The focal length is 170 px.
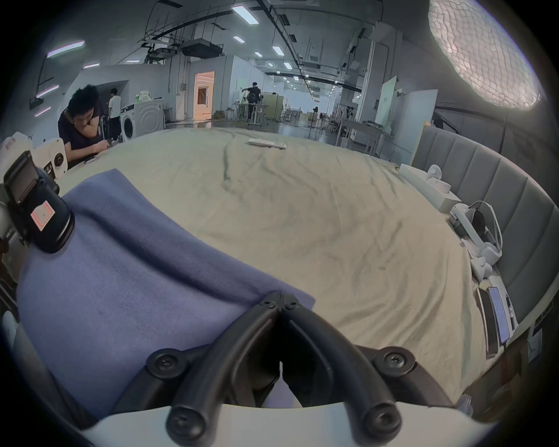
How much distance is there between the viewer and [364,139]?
4737 millimetres

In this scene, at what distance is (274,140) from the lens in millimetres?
708

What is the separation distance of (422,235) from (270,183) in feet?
1.165

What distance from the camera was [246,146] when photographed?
0.567 meters

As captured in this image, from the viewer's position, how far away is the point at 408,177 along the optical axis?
56.2cm

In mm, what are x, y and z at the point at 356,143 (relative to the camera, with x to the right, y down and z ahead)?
(2627, -2749, 4857)

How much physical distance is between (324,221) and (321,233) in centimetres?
3.3

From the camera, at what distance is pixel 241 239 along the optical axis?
0.204m

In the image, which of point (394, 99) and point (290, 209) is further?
point (394, 99)

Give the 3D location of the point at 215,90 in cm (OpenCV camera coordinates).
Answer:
(-261.7, -546.8, 504.1)

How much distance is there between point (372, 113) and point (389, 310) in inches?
249.70

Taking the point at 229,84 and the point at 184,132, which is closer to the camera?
the point at 184,132

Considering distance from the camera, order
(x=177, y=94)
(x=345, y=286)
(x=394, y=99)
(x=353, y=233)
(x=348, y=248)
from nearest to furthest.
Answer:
(x=345, y=286), (x=348, y=248), (x=353, y=233), (x=394, y=99), (x=177, y=94)

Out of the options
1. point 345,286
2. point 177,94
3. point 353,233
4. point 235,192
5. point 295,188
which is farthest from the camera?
point 177,94

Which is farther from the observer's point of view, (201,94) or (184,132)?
(201,94)

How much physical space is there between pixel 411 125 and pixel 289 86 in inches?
200.09

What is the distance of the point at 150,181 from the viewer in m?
0.289

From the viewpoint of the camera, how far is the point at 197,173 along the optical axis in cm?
33.6

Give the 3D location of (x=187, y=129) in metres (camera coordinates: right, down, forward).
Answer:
(-0.616, -0.626, 0.878)

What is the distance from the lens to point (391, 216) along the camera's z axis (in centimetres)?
31.4

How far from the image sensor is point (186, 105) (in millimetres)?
5269

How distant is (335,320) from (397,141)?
393.6 centimetres

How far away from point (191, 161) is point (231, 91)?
719.3cm
